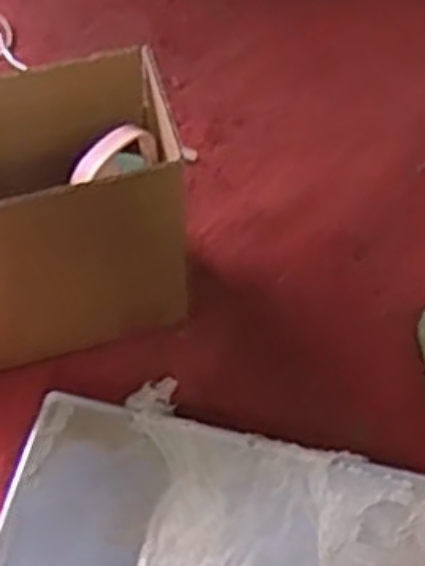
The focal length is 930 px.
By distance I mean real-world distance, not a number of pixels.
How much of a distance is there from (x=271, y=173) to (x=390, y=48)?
21.7cm

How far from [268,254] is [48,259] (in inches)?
10.50

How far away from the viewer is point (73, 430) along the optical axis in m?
0.75

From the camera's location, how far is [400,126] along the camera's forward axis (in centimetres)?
105.2

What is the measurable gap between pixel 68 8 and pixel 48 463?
65.2 cm

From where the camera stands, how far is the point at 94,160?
0.77m

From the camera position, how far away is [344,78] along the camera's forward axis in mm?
1104

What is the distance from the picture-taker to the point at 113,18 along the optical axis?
3.832 feet

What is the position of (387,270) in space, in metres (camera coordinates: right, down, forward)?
(0.174, -0.011, 0.931)

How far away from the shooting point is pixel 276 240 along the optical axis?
97.2cm

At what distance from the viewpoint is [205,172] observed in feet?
3.42

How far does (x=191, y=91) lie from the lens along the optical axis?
1119 mm

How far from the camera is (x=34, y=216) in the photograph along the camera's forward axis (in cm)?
71.8

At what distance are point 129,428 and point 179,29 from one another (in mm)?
595

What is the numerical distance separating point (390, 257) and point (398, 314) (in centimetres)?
6.9

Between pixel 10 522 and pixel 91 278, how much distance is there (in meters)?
0.23

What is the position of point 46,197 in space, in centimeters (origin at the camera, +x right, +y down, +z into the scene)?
(-12.4, -6.3, 70.7)

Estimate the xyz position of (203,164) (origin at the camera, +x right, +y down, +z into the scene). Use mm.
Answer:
(-10, -130, 1052)
